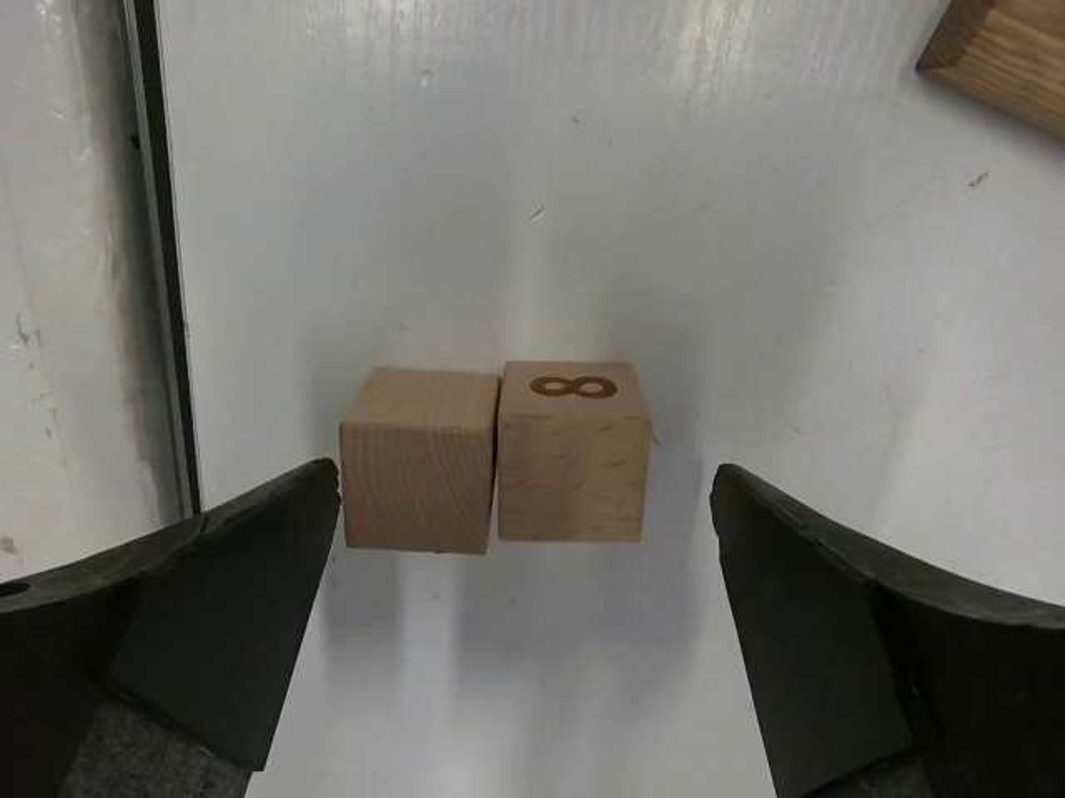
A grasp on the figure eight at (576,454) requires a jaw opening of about 29 mm.
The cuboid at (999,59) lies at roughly 114 mm from the camera.
